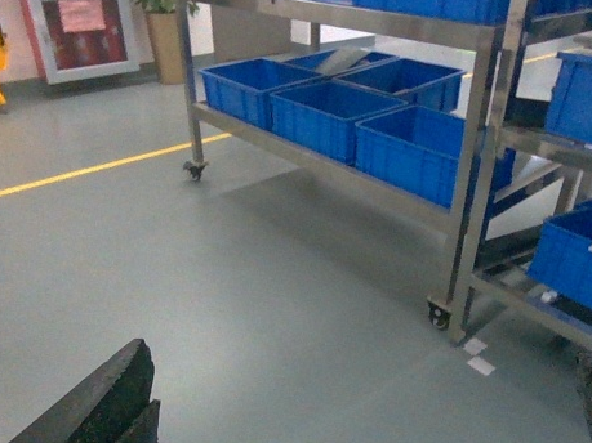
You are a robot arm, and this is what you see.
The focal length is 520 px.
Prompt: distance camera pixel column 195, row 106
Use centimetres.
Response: 240 cm.

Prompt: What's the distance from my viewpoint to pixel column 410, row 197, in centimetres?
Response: 154 cm.

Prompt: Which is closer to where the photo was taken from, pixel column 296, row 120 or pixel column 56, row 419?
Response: Pixel column 56, row 419.

